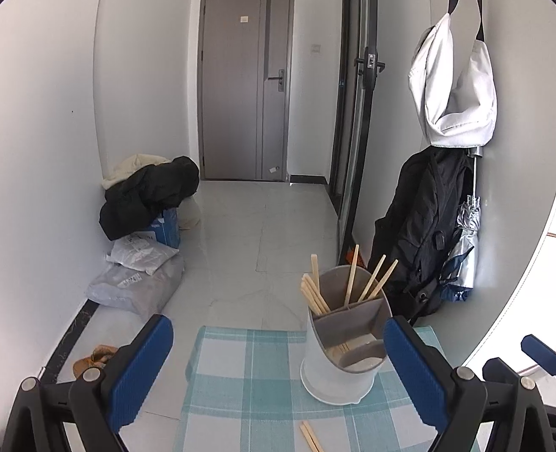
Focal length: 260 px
**Locate the teal checked cloth and estimate the distance from the camera (cm). Not visible? Then just say null.**
<244, 425>, 27cm

**Tell me the distance from the viewpoint to the spot at pixel <346, 222>. (Unit: cm) Round it. Tell me briefly.**
108cm, roughly.

**At which pixel can you see a black backpack, and how far away, in cm? Not visible? Then just say null.**
<422, 230>, 47cm

